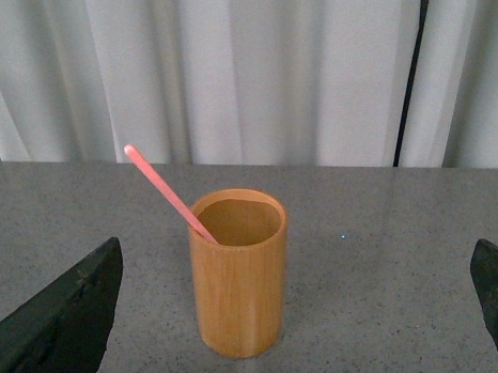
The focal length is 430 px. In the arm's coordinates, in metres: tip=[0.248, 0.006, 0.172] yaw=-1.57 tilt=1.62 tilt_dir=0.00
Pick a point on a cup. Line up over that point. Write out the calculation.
Cup: pixel (237, 273)
Going straight down, the gripper lands: below the picture
Error right in the picture: about -0.025 m
Error up in the picture: about 0.164 m
Picture right, in the arm's axes = (cos(yaw), sin(yaw)) = (cos(-1.57), sin(-1.57)) = (0.001, -1.000)
Picture up, in the arm's axes = (-sin(yaw), cos(yaw)) = (1.000, 0.001)
Move = error right * picture right + error up * picture up = -0.025 * (0.001, -1.000) + 0.164 * (1.000, 0.001) = (0.164, 0.025) m
Target = tip + move = (0.248, 0.006) + (0.164, 0.025) = (0.412, 0.031) m
Length of the move = sqrt(0.164^2 + 0.025^2) = 0.166 m
Lined up already (within 0.02 m)? 0.166 >= 0.02, so no
